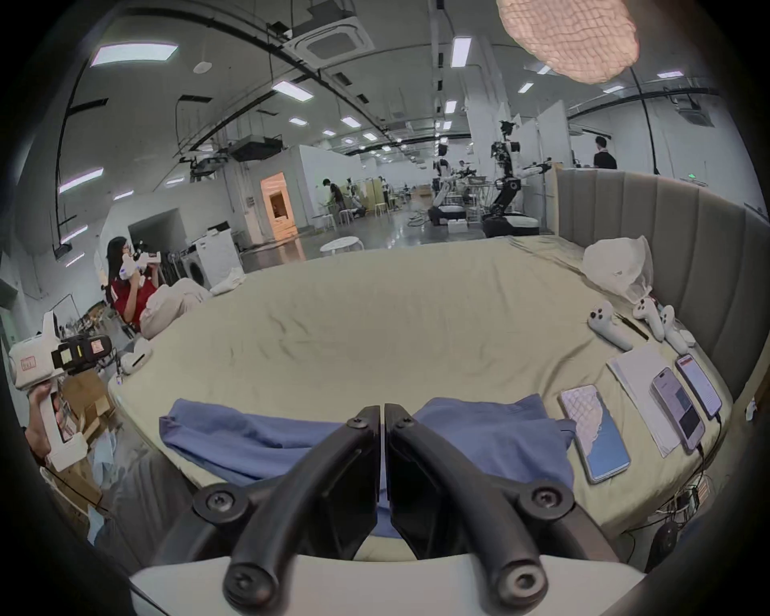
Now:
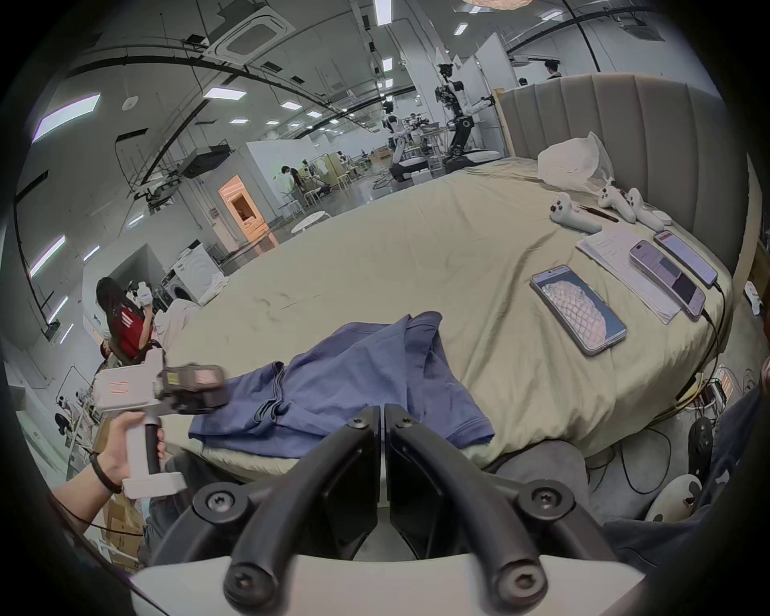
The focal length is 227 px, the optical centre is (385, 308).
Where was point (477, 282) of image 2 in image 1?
[509, 385]
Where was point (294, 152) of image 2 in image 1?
[341, 167]
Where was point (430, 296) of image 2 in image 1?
[459, 388]
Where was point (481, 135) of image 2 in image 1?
[523, 199]
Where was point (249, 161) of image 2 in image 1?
[297, 163]
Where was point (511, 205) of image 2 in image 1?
[552, 297]
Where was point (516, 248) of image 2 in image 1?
[551, 354]
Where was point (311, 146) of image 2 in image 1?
[358, 166]
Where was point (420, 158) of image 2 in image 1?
[459, 207]
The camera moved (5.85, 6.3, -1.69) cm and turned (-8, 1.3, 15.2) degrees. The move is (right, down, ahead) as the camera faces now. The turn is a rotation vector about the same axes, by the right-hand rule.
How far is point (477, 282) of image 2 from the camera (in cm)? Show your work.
In image 1: (509, 385)
Lens distortion: too large to triangulate
Estimated depth ≈ 33.9 cm
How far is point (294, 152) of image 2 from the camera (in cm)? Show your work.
In image 1: (341, 167)
Lens distortion: too large to triangulate
Estimated depth ≈ 592.4 cm
